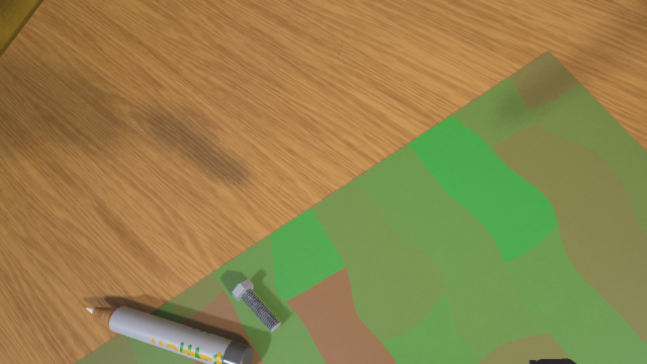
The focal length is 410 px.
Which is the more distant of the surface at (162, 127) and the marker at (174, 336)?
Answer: the surface at (162, 127)
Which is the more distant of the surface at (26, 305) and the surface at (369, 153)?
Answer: the surface at (26, 305)
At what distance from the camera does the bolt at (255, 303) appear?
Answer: 24.5 cm
